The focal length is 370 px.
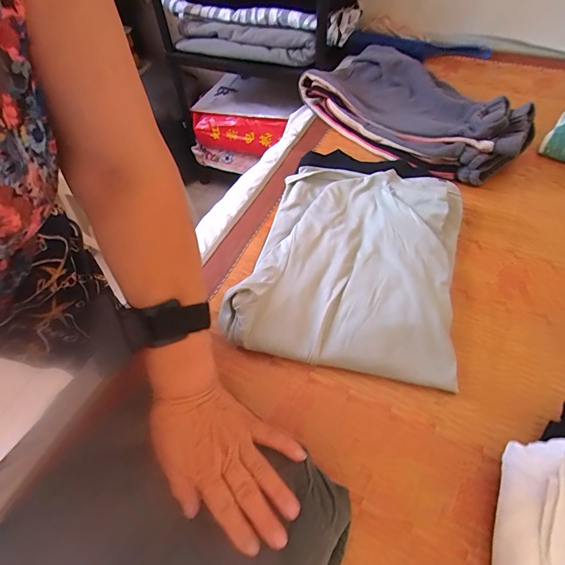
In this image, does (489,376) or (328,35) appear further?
(328,35)

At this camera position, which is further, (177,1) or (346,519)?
(177,1)

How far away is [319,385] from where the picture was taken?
43.4 cm

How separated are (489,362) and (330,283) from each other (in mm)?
210

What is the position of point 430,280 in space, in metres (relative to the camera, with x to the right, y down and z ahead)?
(0.186, -0.003, 0.466)

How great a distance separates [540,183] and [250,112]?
2.672 feet

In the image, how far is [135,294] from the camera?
314 mm

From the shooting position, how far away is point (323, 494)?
318mm

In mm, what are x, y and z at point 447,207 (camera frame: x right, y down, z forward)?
(241, -110, 542)

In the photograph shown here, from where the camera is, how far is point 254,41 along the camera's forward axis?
0.989 metres

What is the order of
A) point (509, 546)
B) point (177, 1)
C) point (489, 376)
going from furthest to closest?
point (177, 1)
point (489, 376)
point (509, 546)

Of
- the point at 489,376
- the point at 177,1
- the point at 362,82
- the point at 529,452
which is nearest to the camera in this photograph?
the point at 529,452

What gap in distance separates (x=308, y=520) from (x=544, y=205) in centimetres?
54.6

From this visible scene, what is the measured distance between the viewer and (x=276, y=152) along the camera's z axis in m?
0.716

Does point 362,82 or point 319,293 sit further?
point 362,82

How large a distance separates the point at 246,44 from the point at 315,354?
0.926 meters

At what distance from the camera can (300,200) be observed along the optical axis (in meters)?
0.585

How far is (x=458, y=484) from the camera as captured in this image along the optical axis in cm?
36.6

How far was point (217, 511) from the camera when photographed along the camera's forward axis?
307 millimetres

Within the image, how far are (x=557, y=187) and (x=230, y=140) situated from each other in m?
0.921

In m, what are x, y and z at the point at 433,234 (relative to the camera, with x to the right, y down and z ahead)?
(0.208, -0.066, 0.507)

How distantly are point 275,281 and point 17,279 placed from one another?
28.7cm

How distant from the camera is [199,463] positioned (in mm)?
320
